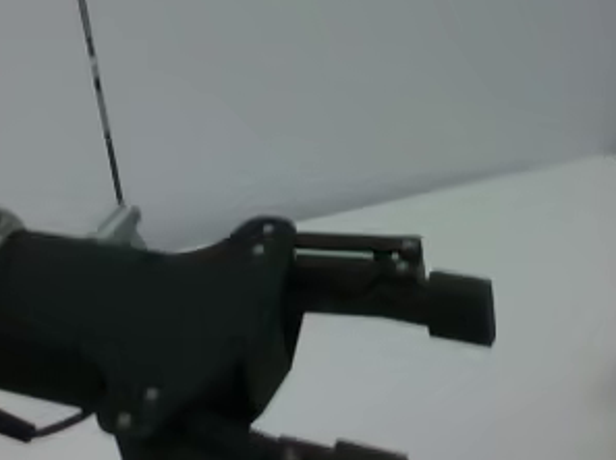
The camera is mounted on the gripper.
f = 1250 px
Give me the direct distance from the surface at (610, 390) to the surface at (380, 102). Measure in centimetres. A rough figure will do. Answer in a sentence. The direct distance between the surface at (610, 390) and the surface at (380, 102) works out to 36 cm.
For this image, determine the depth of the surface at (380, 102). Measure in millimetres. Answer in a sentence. The distance from the camera to the surface at (380, 102) is 904 mm.
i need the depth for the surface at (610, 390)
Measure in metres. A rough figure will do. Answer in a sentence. The surface at (610, 390) is at a depth of 0.59 m.
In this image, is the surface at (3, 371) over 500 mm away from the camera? nope
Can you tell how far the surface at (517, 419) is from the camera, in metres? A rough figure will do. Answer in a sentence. The camera sees the surface at (517, 419) at a depth of 0.58 m.
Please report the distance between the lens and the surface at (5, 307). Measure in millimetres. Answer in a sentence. The depth of the surface at (5, 307) is 377 mm.
